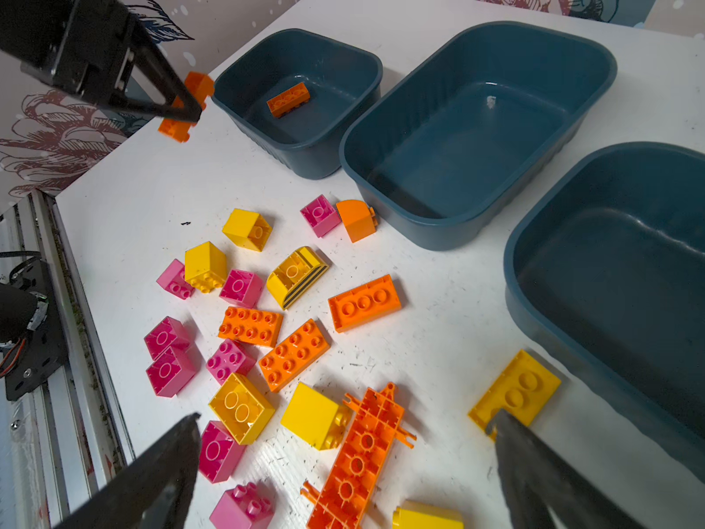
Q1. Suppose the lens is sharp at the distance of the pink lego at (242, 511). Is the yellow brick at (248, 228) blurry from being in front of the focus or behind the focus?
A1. behind the focus

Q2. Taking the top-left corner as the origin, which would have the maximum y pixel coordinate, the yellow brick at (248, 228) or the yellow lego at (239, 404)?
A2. the yellow lego

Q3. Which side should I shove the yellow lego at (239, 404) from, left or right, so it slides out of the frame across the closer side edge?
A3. right

